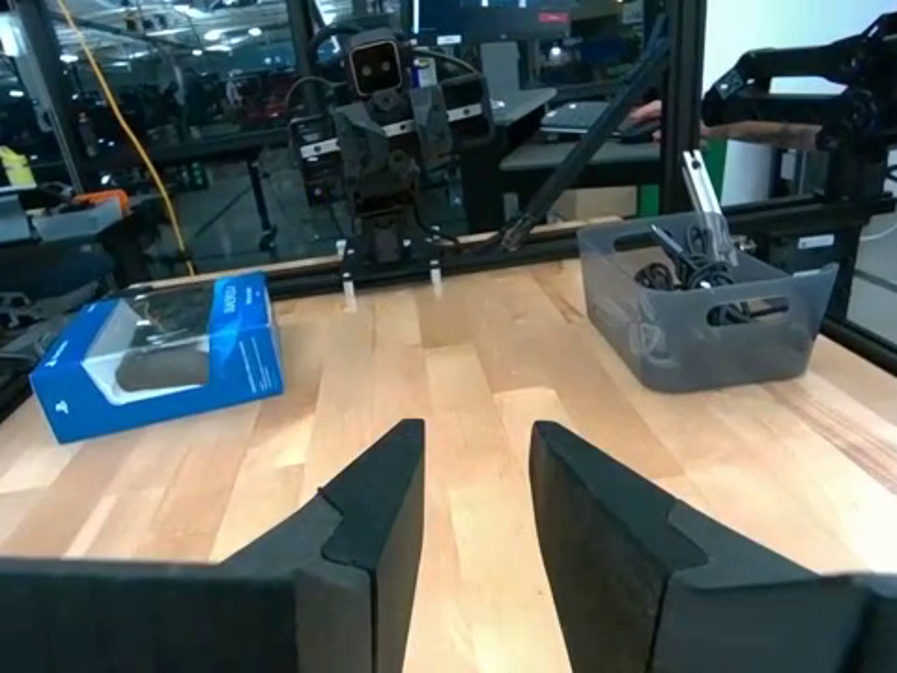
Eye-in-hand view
Q1. Estimate the left/right move needed to align the gripper with the blue box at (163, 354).
Options: 22 cm to the left | 22 cm to the right
A1. 22 cm to the left

Q2. What's the lateral misalignment of the grey bin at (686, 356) relative to the jaws?
Options: 18 cm to the right | 18 cm to the left
A2. 18 cm to the right

Q3. How far past the fingertips, in the pointing direction, is the blue box?
Options: 53 cm | 36 cm | 78 cm
A3. 36 cm

Q4. How far does the arm still need to advance before the fingertips are even with the grey bin?
Options: 31 cm | 45 cm | 21 cm
A4. 31 cm

